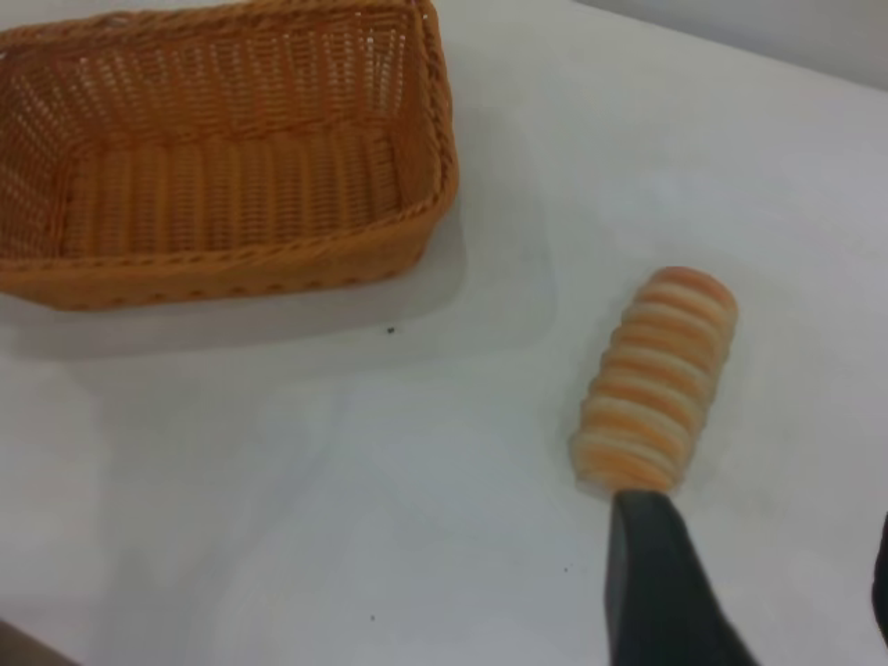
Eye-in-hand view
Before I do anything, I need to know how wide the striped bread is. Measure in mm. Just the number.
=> 63
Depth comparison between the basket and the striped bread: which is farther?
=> basket
